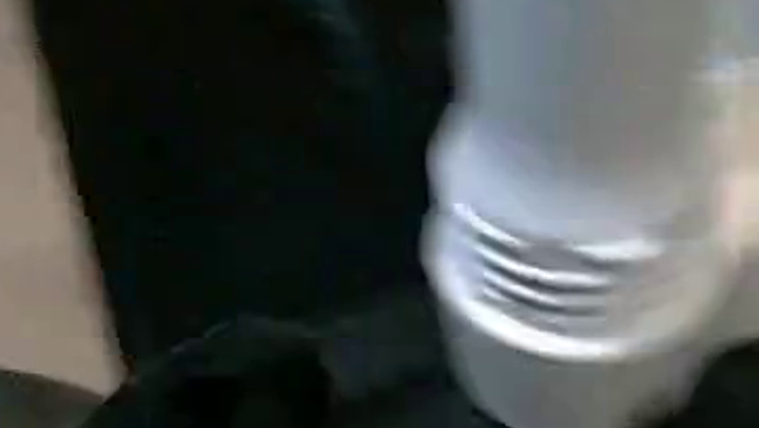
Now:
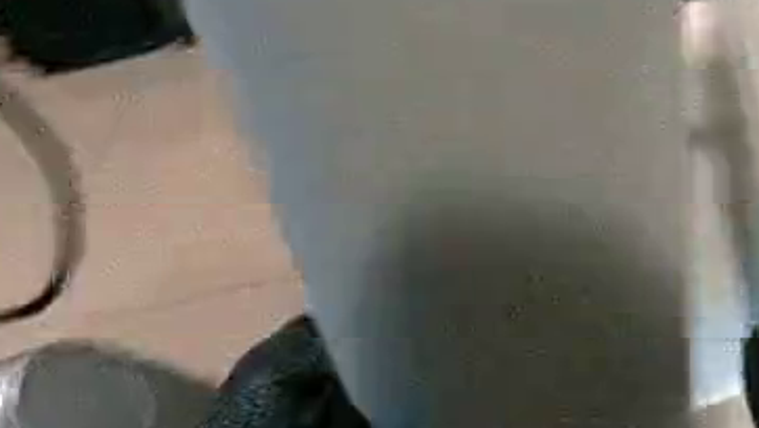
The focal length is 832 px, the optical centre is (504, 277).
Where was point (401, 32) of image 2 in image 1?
out of view
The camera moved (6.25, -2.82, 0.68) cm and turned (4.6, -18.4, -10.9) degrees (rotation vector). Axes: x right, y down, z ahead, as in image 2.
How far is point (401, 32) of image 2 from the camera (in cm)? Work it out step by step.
In image 1: out of view, so can't triangulate
Depth by eye ≈ 5.9 cm
